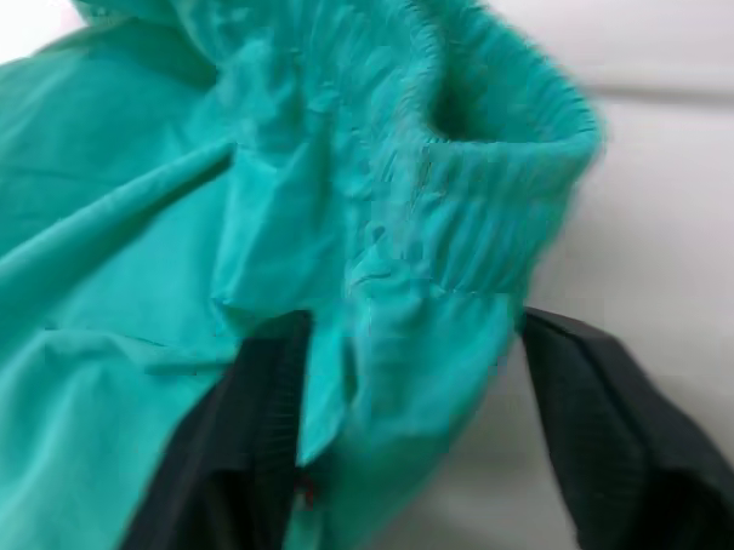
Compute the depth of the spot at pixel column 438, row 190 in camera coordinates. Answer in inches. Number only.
2.7
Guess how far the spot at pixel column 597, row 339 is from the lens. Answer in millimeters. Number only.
75
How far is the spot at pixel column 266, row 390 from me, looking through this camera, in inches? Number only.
2.7
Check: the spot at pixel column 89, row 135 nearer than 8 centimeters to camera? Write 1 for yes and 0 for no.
0
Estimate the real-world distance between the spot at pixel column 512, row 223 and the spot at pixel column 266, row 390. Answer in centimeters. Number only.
4.4
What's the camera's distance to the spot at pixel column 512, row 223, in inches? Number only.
2.8
